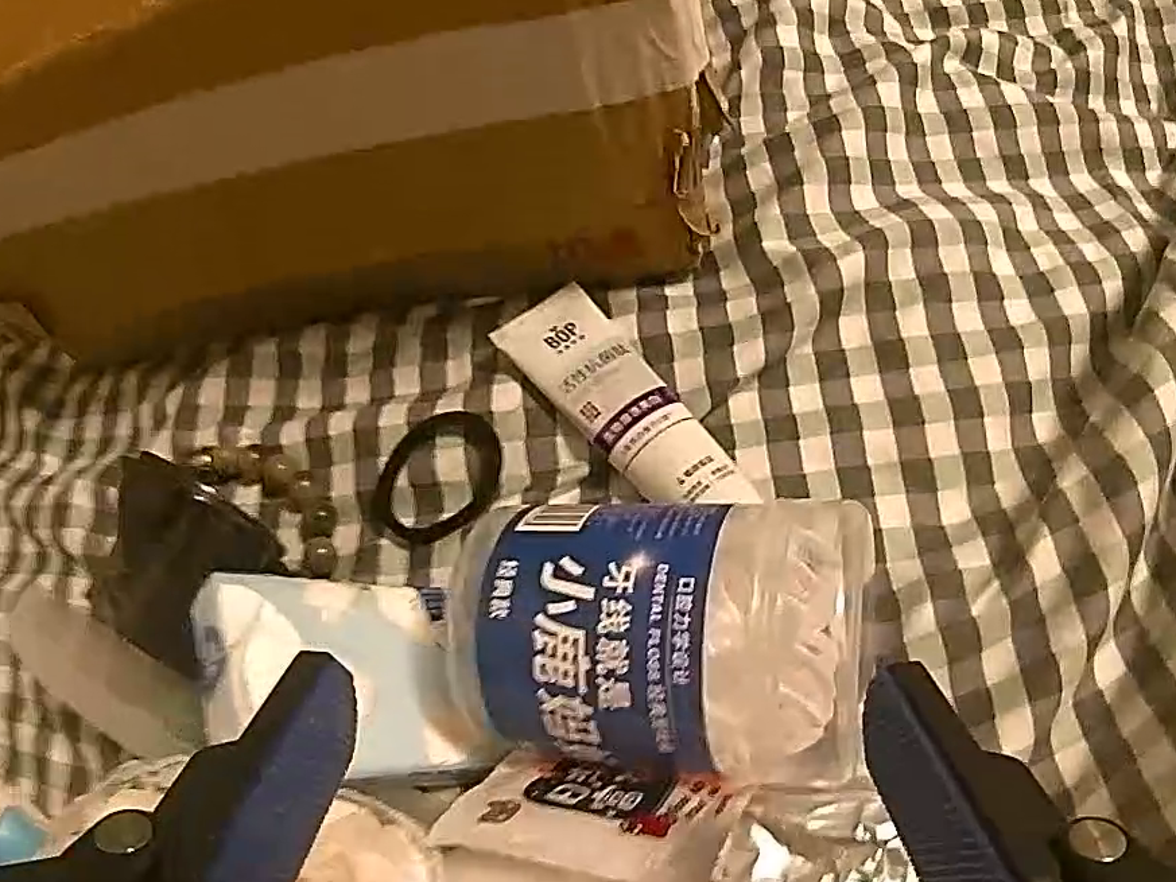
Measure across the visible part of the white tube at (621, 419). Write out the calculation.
Real span ≈ 2.7 cm
Edges: (593, 446), (662, 381)
Span in pixels = √((662 - 593)² + (446 - 381)²) = 95 px
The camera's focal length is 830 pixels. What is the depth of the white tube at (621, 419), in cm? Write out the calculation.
Depth = focal length · real span / span in pixels = 830 · 2.7 / 95 = 23.6 cm
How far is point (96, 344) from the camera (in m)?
0.277
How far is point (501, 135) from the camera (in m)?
0.207
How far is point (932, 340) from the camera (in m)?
0.237
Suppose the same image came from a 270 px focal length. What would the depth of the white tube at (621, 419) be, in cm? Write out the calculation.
Depth = focal length · real span / span in pixels = 270 · 2.7 / 95 = 7.7 cm
